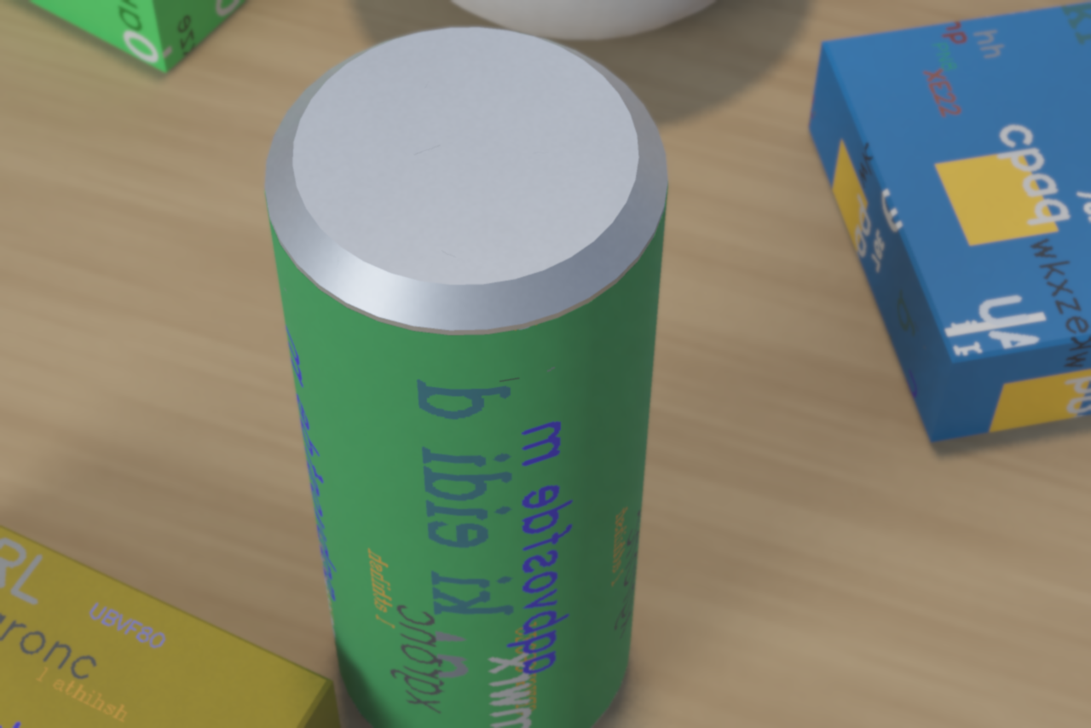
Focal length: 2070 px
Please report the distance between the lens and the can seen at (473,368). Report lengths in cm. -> 26.3 cm
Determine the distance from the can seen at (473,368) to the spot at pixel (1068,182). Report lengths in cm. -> 18.7 cm
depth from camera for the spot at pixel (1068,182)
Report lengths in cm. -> 40.8 cm
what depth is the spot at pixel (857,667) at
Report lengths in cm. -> 37.5 cm
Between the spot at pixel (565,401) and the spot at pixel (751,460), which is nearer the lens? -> The spot at pixel (565,401)
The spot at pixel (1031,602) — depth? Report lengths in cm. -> 38.3 cm
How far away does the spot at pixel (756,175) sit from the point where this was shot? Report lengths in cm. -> 44.5 cm
